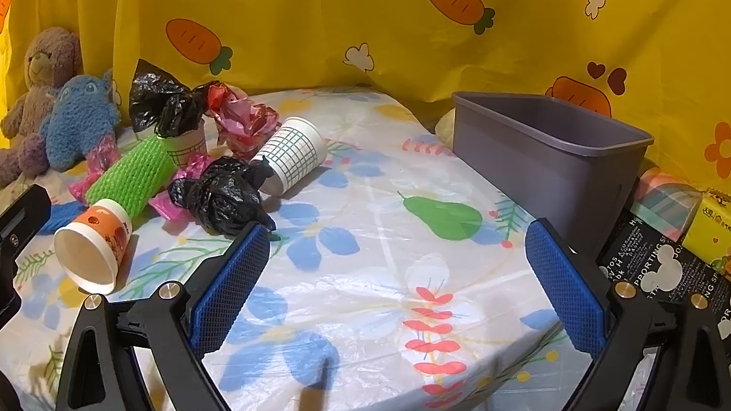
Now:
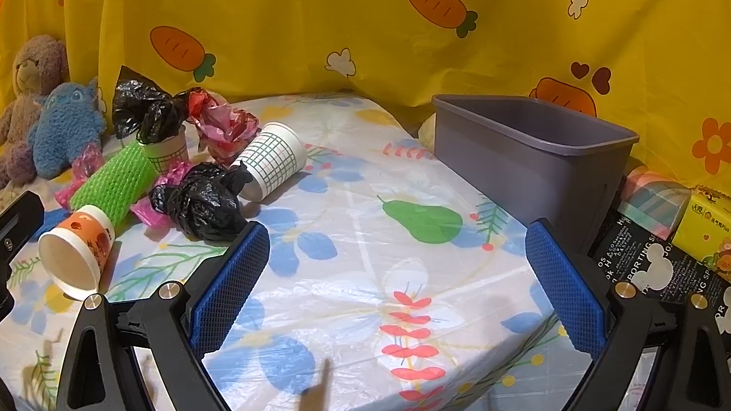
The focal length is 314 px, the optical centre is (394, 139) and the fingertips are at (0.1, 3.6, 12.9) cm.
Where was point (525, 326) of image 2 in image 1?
[542, 323]
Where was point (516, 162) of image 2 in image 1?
[535, 160]
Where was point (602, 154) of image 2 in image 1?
[619, 155]
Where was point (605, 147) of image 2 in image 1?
[622, 148]
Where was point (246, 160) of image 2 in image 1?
[267, 155]
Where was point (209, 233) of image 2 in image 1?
[230, 228]
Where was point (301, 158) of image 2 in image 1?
[322, 152]
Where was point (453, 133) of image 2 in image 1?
[473, 130]
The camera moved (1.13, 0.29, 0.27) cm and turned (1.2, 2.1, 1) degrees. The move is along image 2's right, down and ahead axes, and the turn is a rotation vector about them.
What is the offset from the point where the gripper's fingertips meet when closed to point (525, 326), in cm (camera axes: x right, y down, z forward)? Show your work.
Match in image 1: (542, 323)
Lens distortion: too large to triangulate
Depth ≈ 17.7 cm
Right of the camera ≈ 9.2 cm
Down from the camera ≈ 13.2 cm
Offset = (right, down, depth) − fingertips = (9.2, 13.2, 17.7) − (0.1, 3.6, 12.9) = (9.1, 9.6, 4.8) cm
If I closed now, would that point be between the fingertips? no
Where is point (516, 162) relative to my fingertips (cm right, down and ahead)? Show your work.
Match in image 1: (535, 160)
Lens distortion: small
With the camera's turn undone = (535, 160) rotated by (-1.2, -2.1, -1) degrees = (522, 164)
Disparity in x = 522 − 516 = 6 px, too small to triangulate
Depth ≈ 28.7 cm
Right of the camera ≈ 11.9 cm
Down from the camera ≈ 2.2 cm
Offset = (right, down, depth) − fingertips = (11.9, 2.2, 28.7) − (0.1, 3.6, 12.9) = (11.8, -1.4, 15.8) cm
If I closed now, would that point be between the fingertips? no
